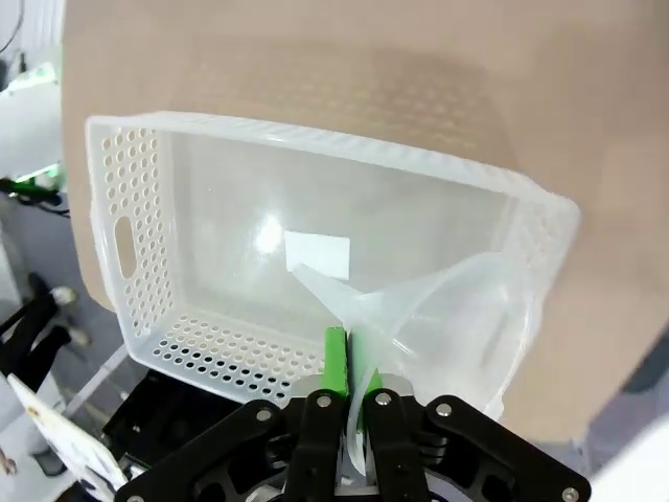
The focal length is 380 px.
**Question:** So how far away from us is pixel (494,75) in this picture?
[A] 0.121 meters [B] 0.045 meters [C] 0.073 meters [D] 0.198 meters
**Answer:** D

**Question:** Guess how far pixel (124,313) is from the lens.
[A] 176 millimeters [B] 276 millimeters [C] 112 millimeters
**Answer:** B

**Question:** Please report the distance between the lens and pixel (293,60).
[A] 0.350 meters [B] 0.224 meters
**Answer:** B

